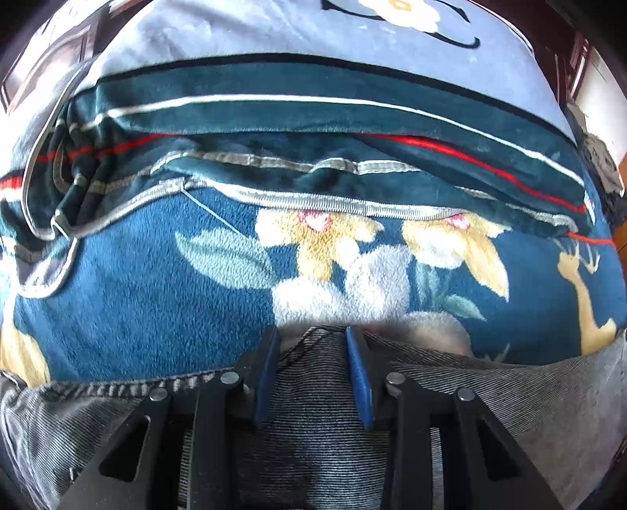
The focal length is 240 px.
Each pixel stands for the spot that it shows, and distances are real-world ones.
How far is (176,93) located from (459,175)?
0.777 feet

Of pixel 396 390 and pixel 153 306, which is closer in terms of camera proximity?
pixel 396 390

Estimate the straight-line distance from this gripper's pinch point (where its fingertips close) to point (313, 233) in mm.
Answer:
55

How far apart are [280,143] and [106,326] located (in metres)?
0.171

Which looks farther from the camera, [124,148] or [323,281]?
[124,148]

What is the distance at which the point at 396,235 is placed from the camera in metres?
0.136

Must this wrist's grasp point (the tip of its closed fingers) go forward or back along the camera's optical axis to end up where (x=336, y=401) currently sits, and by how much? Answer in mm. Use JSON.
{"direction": "back", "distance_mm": 33}

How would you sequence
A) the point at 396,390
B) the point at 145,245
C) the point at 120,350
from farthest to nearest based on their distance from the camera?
the point at 145,245
the point at 120,350
the point at 396,390

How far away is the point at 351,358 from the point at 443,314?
6.3cm

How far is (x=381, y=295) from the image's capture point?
0.123 meters

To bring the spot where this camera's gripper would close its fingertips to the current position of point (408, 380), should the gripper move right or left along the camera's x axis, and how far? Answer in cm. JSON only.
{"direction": "right", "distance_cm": 3.4}

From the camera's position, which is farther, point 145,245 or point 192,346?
point 145,245

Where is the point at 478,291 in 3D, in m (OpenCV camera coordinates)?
(0.103, 0.013, 0.121)

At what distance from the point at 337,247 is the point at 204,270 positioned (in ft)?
0.245

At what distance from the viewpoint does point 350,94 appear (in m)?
0.146

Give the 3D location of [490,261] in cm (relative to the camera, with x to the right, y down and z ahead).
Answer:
(12.1, -0.6, 12.9)

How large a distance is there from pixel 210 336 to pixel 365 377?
7.7 centimetres

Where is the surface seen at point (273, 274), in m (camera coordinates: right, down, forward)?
(-0.019, 0.002, 0.127)

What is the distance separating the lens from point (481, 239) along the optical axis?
0.136m

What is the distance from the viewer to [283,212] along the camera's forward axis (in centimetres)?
13.8

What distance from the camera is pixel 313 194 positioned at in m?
0.141

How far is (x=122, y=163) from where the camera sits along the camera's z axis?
148 mm

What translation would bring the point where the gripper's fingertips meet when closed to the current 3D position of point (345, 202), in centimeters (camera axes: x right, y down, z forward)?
(2.2, -7.6, 1.2)

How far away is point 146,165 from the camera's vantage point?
14.7 cm

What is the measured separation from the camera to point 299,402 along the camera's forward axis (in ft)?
0.313

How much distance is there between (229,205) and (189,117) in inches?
3.62

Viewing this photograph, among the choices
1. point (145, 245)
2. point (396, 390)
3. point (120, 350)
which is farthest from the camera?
point (145, 245)
